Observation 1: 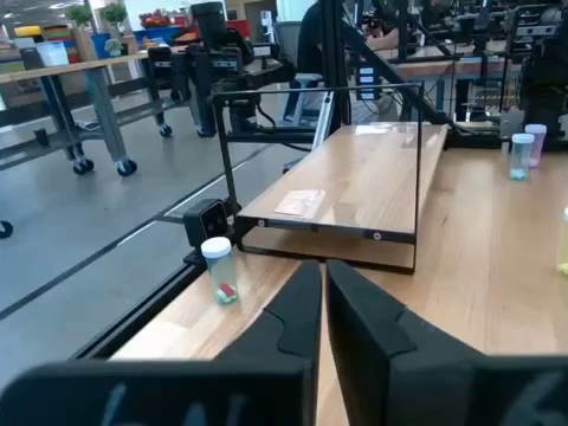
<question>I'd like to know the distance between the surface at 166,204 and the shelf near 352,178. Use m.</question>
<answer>2.70 metres</answer>
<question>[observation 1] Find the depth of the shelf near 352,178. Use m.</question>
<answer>0.50 metres</answer>
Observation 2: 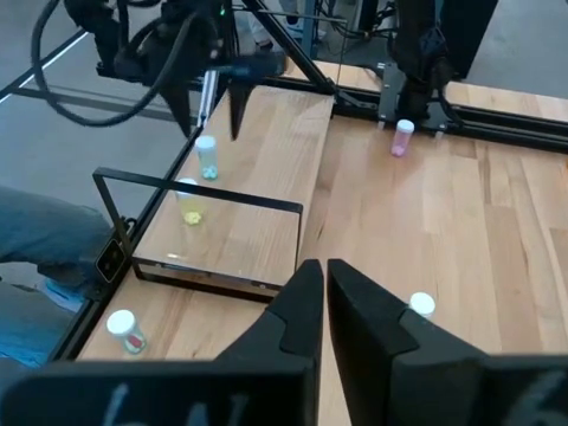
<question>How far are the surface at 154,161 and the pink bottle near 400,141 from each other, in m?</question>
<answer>1.61 metres</answer>
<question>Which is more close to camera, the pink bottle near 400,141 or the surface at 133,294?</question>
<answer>the surface at 133,294</answer>
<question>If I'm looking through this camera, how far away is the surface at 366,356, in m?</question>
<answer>0.08 metres</answer>
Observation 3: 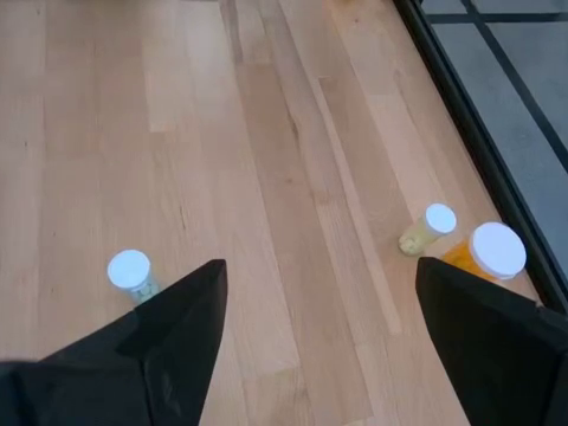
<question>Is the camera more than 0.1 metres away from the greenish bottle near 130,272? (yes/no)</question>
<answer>yes</answer>
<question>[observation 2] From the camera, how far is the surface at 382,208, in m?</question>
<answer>0.59 metres</answer>
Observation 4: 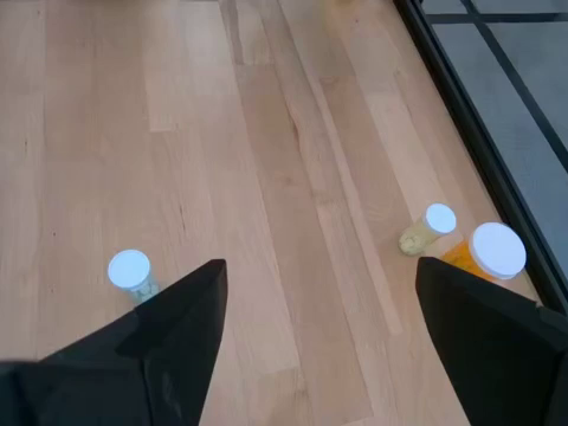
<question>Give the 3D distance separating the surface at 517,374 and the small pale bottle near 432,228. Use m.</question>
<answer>0.25 metres</answer>
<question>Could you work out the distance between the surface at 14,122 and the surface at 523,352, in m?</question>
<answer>0.43 metres</answer>
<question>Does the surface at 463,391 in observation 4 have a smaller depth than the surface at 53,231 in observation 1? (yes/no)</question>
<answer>yes</answer>
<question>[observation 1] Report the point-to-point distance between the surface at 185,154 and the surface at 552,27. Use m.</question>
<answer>4.02 metres</answer>
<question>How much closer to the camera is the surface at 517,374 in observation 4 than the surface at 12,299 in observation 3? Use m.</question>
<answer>0.22 metres</answer>
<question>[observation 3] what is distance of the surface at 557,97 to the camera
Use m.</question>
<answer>1.82 metres</answer>
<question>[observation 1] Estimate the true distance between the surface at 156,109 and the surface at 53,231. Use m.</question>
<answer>2.47 metres</answer>
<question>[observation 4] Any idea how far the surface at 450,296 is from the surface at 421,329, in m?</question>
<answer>0.27 metres</answer>
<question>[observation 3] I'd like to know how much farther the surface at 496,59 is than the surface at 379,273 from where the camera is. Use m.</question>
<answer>1.53 metres</answer>
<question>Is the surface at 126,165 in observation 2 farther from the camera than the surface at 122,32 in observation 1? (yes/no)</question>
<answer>no</answer>
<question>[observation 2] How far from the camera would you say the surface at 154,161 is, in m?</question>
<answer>1.98 metres</answer>
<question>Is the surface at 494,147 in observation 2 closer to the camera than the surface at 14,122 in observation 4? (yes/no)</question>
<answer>no</answer>
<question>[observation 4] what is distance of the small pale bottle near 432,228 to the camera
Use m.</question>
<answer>0.31 metres</answer>
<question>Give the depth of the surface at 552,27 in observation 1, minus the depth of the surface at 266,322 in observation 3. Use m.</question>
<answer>0.14 metres</answer>
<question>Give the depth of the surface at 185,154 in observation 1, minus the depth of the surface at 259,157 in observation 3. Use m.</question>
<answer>3.82 metres</answer>
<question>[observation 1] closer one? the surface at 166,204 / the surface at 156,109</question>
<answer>the surface at 166,204</answer>
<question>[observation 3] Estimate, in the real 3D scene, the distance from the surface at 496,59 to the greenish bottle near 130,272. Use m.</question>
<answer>2.16 metres</answer>
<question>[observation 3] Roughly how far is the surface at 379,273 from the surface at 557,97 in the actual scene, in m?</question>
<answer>2.05 metres</answer>
